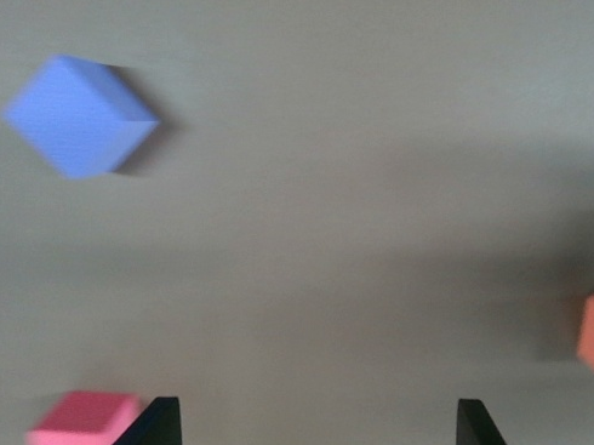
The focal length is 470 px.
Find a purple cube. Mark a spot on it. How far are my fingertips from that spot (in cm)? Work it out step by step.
Where the fingertips would meet: at (318, 425), depth ~ 16.4 cm
Purple cube: at (79, 115), depth ~ 32.0 cm
Ahead = object depth - fingertip depth = 32.0 - 16.4 = 15.6 cm
Right of the fingertips ~ -17.4 cm
Down from the fingertips ~ -15.3 cm
Distance = sqrt(ahead**2 + right**2 + down**2) = sqrt(15.6**2 + (-17.4)**2 + (-15.3)**2) = 27.9 cm
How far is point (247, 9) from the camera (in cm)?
35.7
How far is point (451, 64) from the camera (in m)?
0.371
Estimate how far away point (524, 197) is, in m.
0.400
